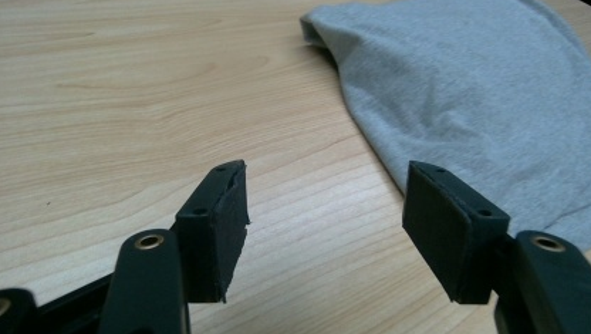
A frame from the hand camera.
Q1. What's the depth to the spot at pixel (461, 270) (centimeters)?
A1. Close to 7.2cm.

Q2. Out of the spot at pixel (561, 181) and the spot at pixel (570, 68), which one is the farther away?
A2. Probably the spot at pixel (570, 68).

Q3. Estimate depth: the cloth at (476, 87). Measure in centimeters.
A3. That's 20.2cm.

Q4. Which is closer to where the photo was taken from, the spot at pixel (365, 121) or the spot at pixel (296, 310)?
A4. The spot at pixel (296, 310) is nearer the lens.

